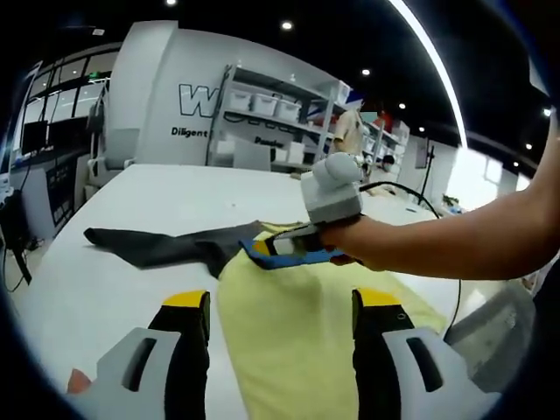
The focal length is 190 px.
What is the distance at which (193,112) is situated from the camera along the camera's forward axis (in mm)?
2080

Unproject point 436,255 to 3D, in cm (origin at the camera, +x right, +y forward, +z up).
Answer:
(15.6, 13.9, -4.7)

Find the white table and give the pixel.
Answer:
(105, 289)

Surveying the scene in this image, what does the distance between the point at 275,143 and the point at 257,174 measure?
81.39 inches

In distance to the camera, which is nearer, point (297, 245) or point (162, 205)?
point (297, 245)

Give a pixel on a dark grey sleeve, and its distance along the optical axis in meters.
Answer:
(166, 247), 0.254 meters

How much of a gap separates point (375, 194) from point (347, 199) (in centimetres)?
132.7

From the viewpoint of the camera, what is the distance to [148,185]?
21.01 inches

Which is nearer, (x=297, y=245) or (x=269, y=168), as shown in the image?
(x=297, y=245)

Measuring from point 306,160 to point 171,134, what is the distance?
2.238 m

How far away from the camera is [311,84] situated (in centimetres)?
277.3

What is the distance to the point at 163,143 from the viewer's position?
201.5cm

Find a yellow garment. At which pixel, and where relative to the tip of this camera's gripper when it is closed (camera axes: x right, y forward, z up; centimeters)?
(306, 324), offset (3.2, 8.3, -9.8)

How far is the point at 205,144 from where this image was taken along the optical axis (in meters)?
2.358

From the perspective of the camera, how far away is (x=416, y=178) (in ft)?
13.783

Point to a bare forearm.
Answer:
(455, 245)

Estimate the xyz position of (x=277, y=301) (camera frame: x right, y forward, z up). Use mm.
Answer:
(-9, 238, -128)

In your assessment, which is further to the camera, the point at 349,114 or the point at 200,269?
the point at 349,114

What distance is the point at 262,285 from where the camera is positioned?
0.856 ft

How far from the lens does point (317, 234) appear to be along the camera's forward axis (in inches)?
8.68

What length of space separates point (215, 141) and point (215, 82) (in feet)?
3.520
